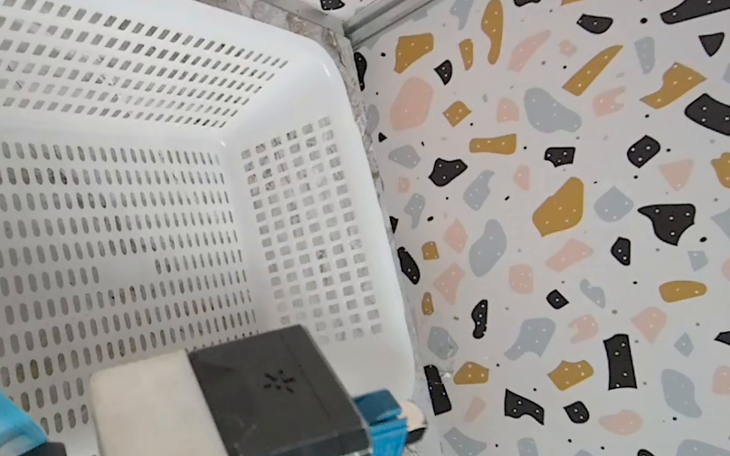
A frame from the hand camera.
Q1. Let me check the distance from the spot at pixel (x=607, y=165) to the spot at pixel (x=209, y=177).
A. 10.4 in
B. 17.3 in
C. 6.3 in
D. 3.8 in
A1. B

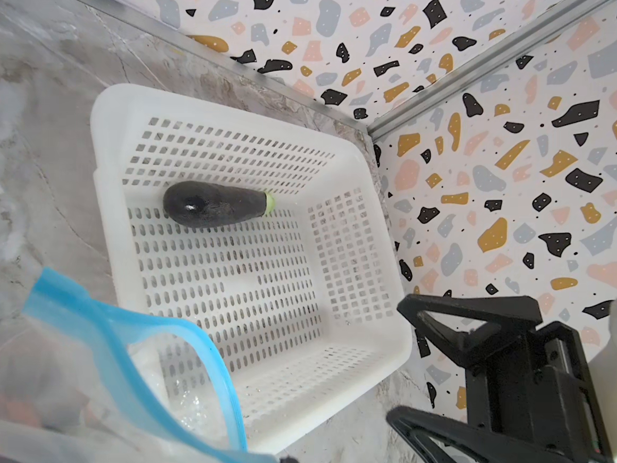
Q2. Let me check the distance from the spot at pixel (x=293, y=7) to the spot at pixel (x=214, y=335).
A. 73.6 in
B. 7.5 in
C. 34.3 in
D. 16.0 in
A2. D

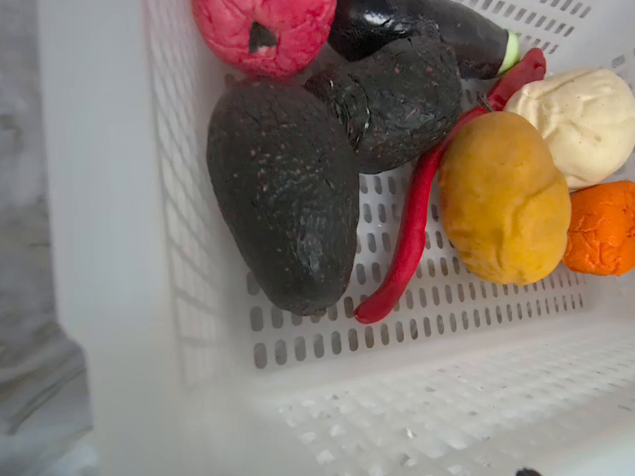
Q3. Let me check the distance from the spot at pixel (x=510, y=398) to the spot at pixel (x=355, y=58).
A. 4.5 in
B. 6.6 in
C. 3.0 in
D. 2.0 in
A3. B

